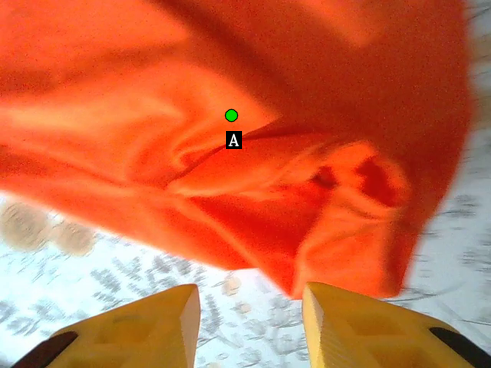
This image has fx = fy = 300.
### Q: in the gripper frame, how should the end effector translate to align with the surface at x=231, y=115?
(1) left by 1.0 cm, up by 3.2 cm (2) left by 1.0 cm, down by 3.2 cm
1

